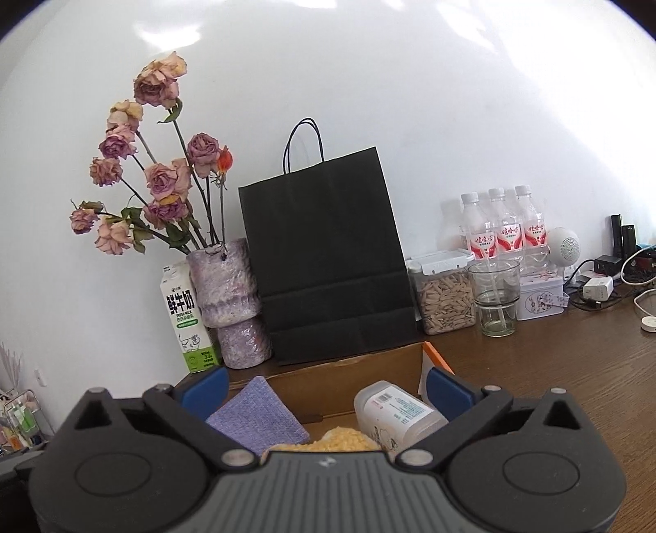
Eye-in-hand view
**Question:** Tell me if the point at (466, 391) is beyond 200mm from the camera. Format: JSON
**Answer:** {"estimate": false}

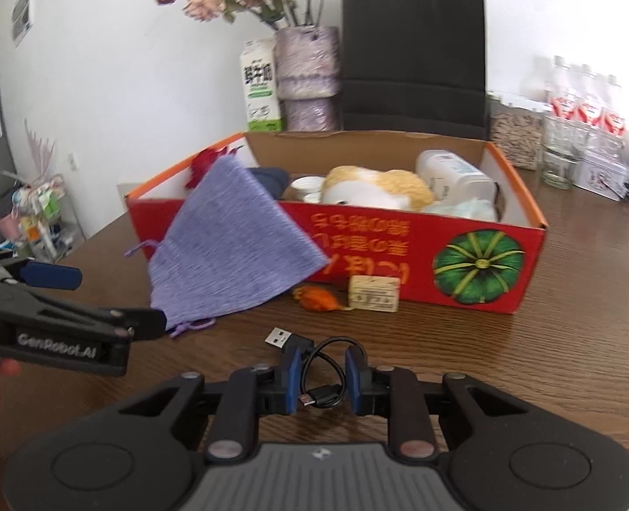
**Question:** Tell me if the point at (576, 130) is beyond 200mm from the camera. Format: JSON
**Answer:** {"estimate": true}

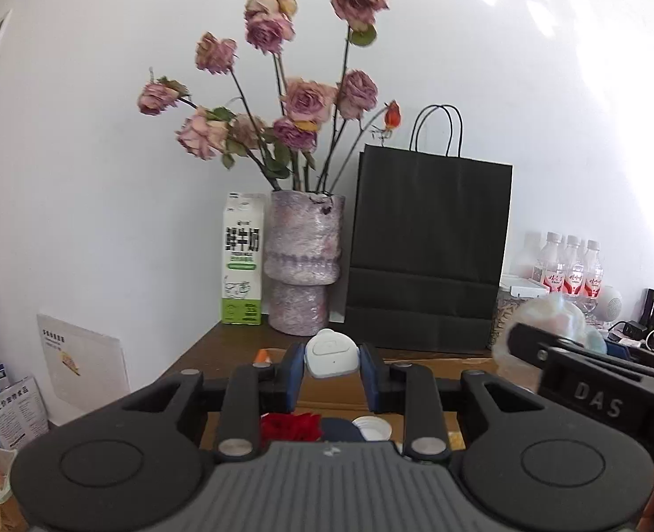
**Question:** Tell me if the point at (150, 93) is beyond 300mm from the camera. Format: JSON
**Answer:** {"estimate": true}

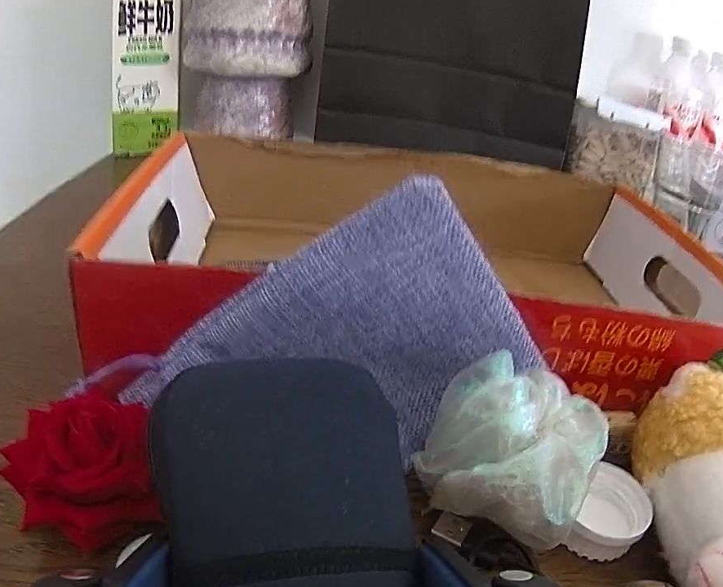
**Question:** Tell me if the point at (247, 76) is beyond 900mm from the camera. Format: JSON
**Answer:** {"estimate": false}

